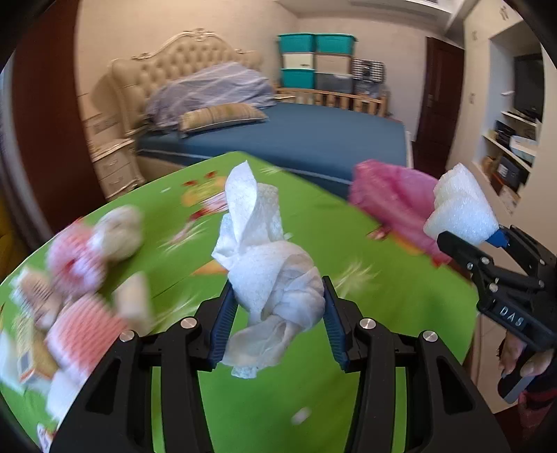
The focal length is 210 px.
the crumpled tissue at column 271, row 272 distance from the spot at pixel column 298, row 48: 3.671 metres
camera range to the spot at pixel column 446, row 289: 0.201 metres
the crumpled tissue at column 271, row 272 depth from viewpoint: 0.096 metres
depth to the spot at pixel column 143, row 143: 1.390 metres
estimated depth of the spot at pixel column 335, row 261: 0.243 metres
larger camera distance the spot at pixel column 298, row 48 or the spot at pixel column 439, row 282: the spot at pixel column 298, row 48
